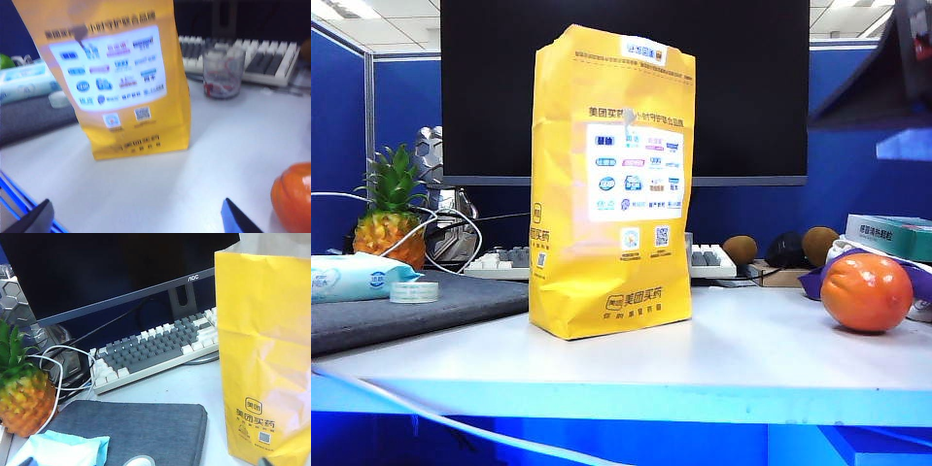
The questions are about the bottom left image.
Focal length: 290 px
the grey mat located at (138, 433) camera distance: 45.2cm.
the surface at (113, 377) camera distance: 59.8cm.
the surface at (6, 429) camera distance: 54.3cm.
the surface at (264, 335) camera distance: 26.1cm.
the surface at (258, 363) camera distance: 28.0cm.
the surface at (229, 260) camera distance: 25.3cm.
